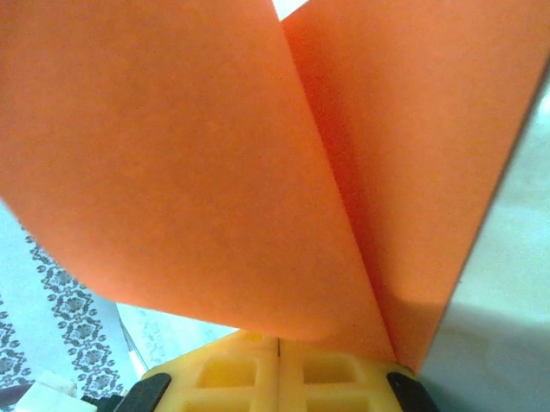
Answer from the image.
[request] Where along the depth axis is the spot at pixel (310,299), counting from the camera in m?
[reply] Approximately 0.072 m.
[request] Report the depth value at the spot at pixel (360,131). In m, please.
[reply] 0.064 m or so.
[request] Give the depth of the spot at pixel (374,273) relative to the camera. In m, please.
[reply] 0.069 m, roughly.
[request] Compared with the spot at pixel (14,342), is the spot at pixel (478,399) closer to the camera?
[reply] yes
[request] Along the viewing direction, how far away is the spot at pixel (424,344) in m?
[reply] Depth: 0.061 m.
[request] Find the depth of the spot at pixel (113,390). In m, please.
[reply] About 0.707 m.
